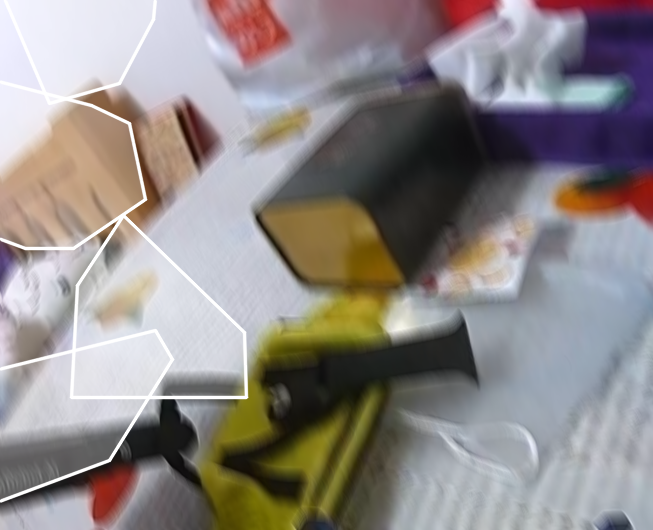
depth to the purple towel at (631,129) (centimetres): 25.4
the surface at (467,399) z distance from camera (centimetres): 20.6
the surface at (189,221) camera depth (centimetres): 51.0
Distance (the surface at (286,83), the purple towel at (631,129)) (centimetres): 40.7
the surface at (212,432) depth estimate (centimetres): 26.8
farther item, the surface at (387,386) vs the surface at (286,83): surface at (286,83)
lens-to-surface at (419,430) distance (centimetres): 20.5
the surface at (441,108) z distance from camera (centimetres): 29.2
